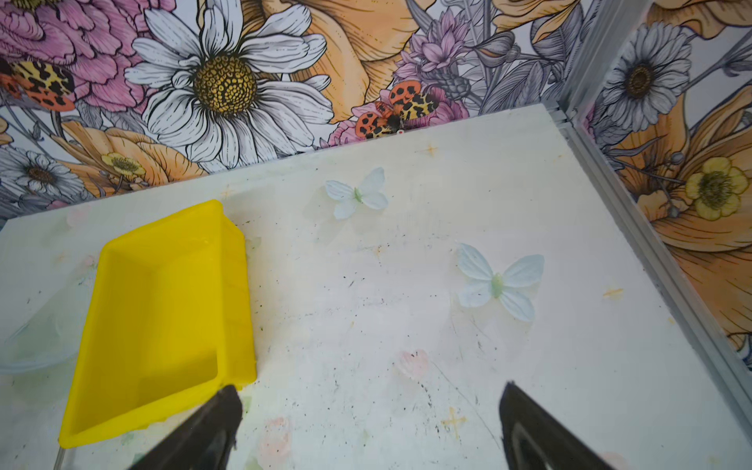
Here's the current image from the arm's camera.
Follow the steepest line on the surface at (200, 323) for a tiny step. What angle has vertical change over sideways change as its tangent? 2 degrees
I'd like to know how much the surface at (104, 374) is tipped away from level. 87 degrees
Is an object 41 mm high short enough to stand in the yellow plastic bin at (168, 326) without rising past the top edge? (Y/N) Y
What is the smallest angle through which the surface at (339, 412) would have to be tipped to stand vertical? 90 degrees
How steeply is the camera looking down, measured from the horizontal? 60 degrees
